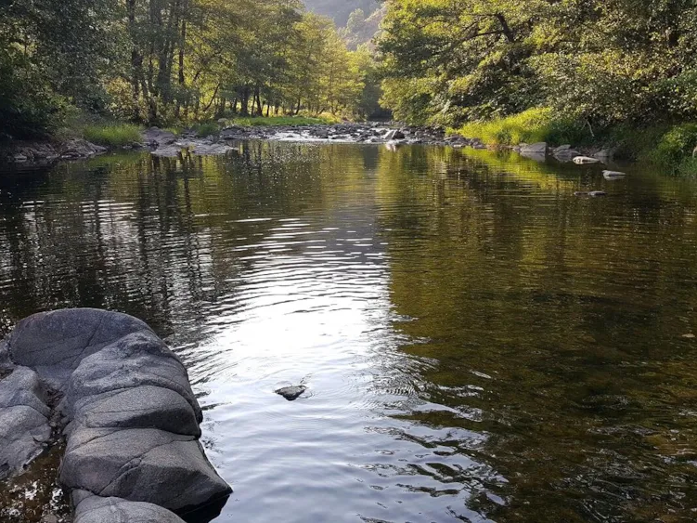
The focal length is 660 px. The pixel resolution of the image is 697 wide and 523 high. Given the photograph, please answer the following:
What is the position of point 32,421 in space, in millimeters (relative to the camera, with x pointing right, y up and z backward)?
(-2617, -1324, -5451)

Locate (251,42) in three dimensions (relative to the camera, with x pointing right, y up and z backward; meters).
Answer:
(-9.38, 21.07, -63.24)

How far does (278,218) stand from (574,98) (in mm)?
16335

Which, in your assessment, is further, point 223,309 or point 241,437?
point 223,309

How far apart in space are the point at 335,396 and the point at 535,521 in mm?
2357

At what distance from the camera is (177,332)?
7.77 m

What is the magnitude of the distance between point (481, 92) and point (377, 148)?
7.35 metres

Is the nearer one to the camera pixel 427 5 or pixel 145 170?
pixel 145 170

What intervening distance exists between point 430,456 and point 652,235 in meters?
9.27

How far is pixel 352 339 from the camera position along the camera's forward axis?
750 centimetres

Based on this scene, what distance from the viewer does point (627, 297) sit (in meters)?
8.64

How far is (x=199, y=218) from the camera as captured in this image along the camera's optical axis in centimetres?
1552

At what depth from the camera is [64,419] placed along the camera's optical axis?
18.6 feet

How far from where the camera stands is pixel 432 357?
270 inches

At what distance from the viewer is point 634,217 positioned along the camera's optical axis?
1427 cm

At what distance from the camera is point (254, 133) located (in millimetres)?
58837

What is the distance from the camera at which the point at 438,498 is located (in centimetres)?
452

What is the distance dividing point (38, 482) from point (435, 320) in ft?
15.3

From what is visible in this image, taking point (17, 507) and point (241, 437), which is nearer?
point (17, 507)

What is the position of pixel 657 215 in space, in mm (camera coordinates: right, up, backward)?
(6767, 996, -14404)

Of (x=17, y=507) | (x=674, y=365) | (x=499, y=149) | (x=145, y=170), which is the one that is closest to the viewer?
(x=17, y=507)

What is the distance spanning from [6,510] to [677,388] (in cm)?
551

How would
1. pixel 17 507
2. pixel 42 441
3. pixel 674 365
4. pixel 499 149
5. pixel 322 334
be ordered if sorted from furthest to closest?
pixel 499 149, pixel 322 334, pixel 674 365, pixel 42 441, pixel 17 507
